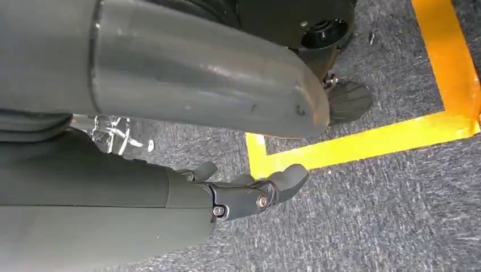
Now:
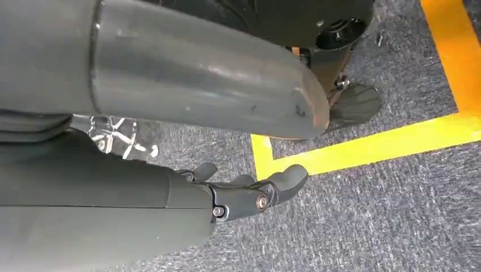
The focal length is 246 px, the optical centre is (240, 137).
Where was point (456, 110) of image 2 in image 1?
[442, 109]
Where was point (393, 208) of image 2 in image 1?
[381, 203]
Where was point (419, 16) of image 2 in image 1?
[410, 15]
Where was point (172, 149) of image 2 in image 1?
[167, 144]
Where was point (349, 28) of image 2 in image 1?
[333, 28]
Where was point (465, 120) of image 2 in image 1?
[451, 119]
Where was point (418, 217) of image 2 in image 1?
[404, 211]
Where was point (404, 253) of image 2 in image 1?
[390, 246]
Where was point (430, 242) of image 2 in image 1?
[414, 236]
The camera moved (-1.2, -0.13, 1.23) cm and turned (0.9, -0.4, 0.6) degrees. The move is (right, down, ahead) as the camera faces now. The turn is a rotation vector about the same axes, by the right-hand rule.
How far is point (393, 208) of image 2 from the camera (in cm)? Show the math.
In image 1: (381, 203)
Lens distortion: small
Corrected for the turn = (381, 203) rotated by (-0.9, 0.4, -0.6) degrees = (385, 206)
Parallax in x = 385 - 393 = -8 px, too small to triangulate
Depth ≈ 54.1 cm
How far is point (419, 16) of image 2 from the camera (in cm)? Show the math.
In image 1: (410, 15)
Lens distortion: small
Corrected for the turn = (410, 15) rotated by (-0.9, 0.4, -0.6) degrees = (410, 17)
Parallax in x = 410 - 419 = -9 px, too small to triangulate
Depth ≈ 55.9 cm
